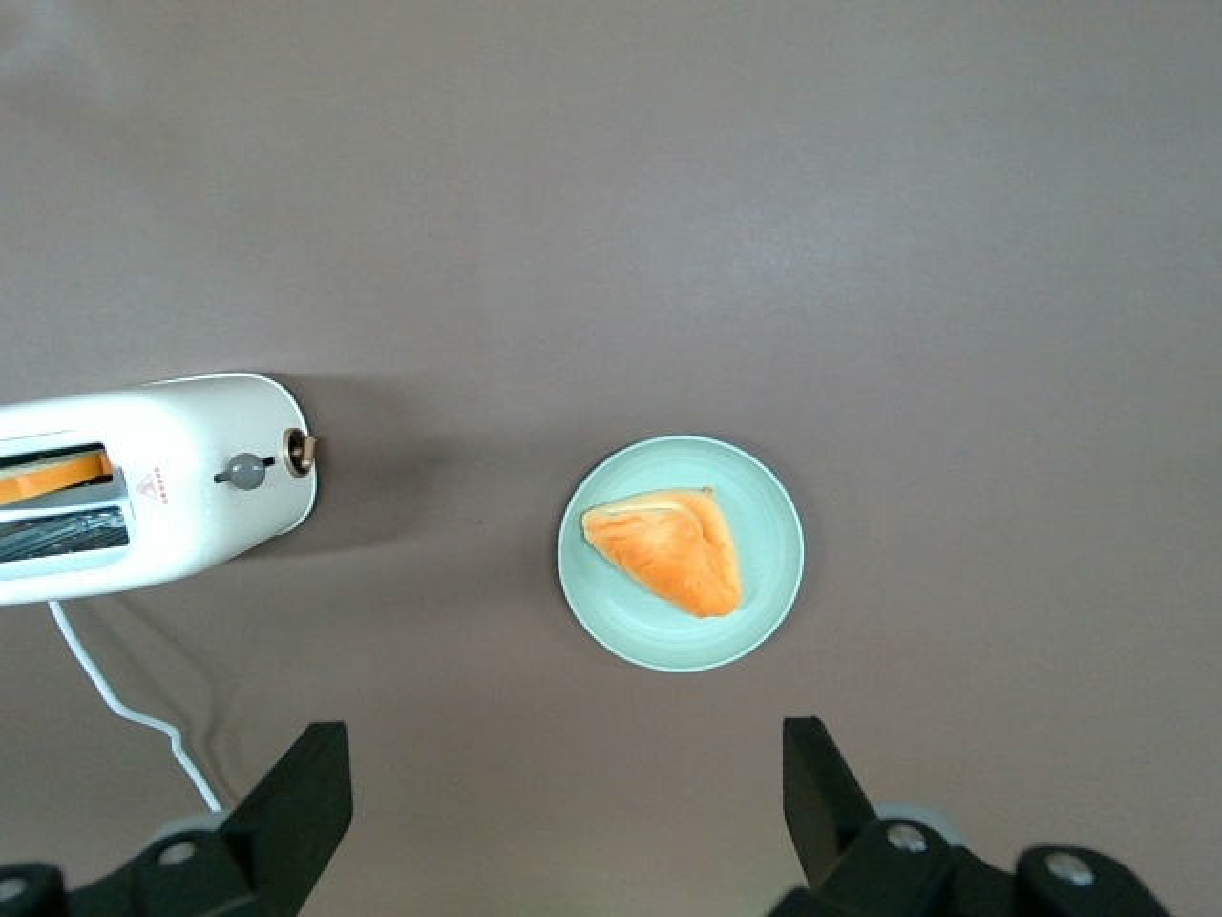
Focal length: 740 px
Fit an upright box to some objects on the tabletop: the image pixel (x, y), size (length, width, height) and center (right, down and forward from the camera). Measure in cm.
- light green plate: [631, 623], [19.5, 19.3, 2.0], [5.8, 8.0, 60.8] cm

